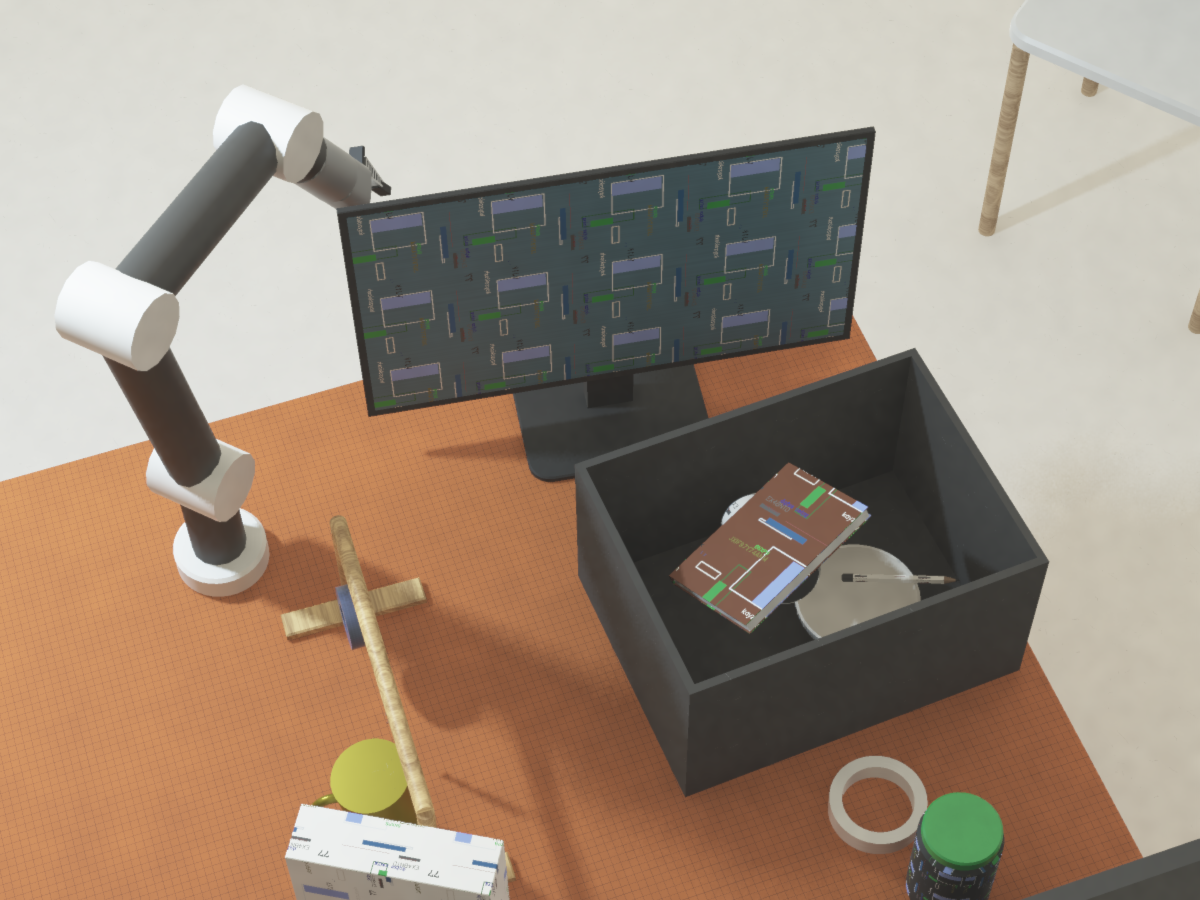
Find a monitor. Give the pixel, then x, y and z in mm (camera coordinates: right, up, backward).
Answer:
[606, 287], at (7, 179, -2538)

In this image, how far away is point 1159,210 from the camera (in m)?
3.860

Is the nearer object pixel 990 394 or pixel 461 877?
pixel 461 877

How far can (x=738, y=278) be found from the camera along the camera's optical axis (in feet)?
8.433

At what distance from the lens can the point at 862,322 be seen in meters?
3.727

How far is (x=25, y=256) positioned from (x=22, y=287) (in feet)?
0.219

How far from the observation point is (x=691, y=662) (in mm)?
2535

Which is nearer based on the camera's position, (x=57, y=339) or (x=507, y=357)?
(x=507, y=357)

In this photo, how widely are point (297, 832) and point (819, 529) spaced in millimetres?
634

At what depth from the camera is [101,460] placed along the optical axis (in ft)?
8.872

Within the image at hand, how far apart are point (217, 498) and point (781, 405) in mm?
609

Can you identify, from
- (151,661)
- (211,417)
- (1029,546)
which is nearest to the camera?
(1029,546)

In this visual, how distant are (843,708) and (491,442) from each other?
1.822 ft

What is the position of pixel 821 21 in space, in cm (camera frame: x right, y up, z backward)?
(39.6, 76.6, -412.7)

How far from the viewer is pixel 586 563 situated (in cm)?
253.6

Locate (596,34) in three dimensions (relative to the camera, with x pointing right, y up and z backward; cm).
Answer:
(-0.6, 74.1, -411.4)

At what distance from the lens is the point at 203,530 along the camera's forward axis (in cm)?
252.0

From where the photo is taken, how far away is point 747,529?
241.3cm

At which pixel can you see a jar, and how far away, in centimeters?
(955,850), 225.4 centimeters
